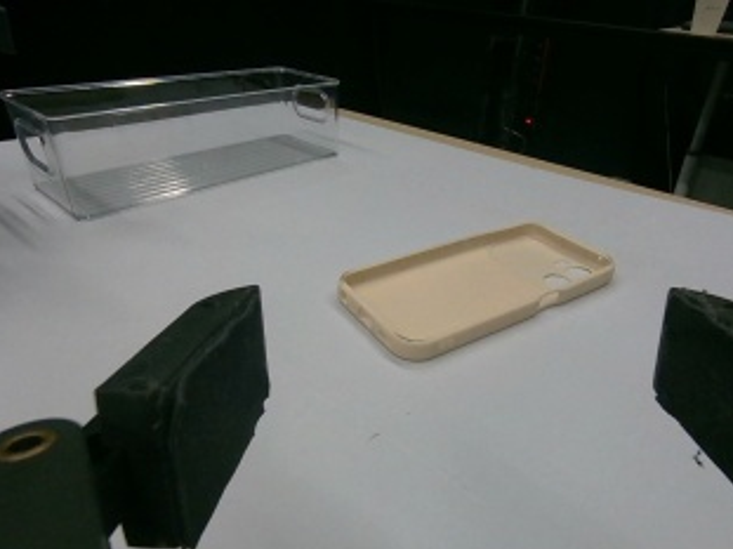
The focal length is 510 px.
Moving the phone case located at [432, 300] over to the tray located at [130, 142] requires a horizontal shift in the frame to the left.
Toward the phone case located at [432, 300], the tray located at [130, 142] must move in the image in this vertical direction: down.
